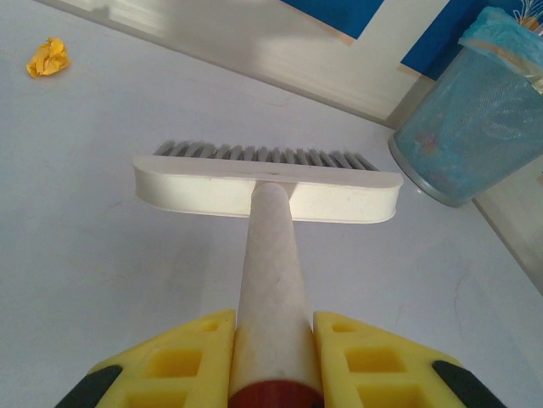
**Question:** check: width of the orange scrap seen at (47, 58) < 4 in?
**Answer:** Yes.

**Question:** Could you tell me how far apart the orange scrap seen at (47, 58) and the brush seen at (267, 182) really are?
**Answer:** The distance is about 13.4 in.

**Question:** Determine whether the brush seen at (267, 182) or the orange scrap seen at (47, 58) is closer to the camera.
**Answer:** Should be the brush.

